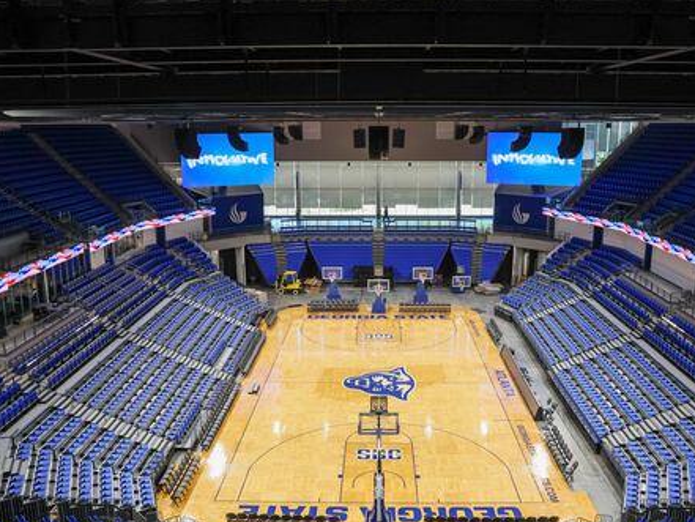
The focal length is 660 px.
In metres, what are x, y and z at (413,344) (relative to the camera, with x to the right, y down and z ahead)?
(2.98, 3.76, 29.40)

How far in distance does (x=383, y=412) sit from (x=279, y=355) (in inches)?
343

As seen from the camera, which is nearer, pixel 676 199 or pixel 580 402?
pixel 580 402

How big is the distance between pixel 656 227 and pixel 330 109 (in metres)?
21.6

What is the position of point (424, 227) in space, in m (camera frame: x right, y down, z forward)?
(4.71, -2.00, 39.90)

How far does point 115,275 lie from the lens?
29384 millimetres

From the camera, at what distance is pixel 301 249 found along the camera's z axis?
38955 millimetres

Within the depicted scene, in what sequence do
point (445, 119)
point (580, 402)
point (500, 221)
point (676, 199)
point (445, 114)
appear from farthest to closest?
point (500, 221), point (676, 199), point (580, 402), point (445, 119), point (445, 114)

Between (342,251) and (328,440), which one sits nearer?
(328,440)

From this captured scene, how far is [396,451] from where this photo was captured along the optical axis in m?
19.7

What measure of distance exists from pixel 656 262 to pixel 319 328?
15955 mm

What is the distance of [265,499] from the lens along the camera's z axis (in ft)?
56.9

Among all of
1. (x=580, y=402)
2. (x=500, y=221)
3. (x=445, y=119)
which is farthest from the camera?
(x=500, y=221)

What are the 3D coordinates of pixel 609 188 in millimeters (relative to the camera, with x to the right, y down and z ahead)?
(13781, -3814, 34340)

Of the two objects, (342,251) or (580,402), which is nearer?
(580,402)

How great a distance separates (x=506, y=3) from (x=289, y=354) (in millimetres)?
22290

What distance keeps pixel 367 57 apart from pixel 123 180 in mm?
27642

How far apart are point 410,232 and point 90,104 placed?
3036 cm

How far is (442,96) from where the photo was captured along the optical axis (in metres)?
9.43

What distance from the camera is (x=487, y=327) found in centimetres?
3176

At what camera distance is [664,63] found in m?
9.34

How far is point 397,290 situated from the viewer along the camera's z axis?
38.4 meters

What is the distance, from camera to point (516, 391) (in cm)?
2422
